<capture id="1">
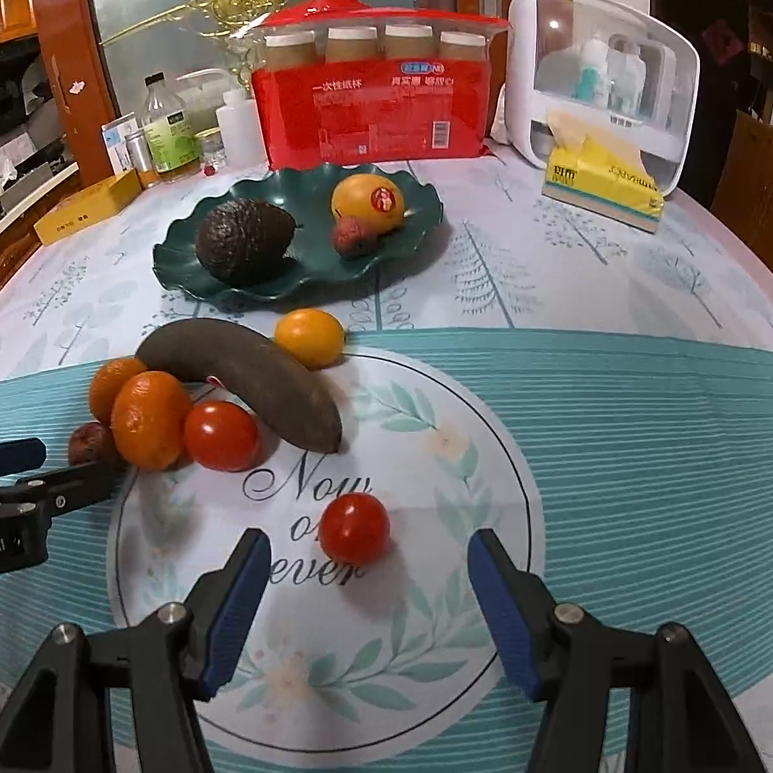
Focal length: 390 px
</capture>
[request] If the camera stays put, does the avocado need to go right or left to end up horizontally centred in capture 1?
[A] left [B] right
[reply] [B]
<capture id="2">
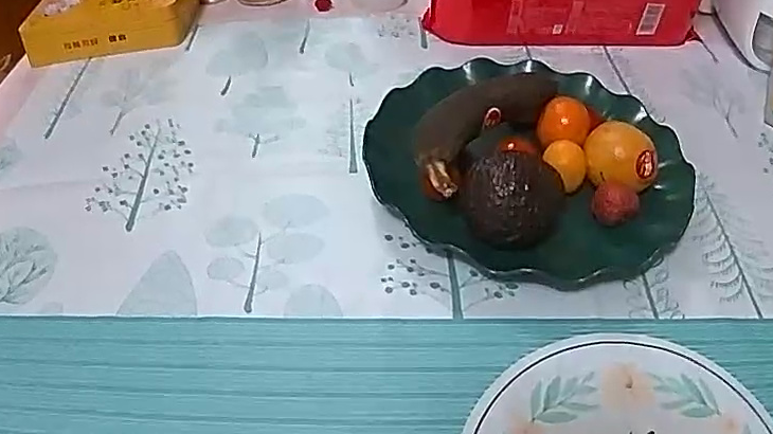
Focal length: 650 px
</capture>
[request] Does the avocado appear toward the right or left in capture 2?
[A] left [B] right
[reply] [B]
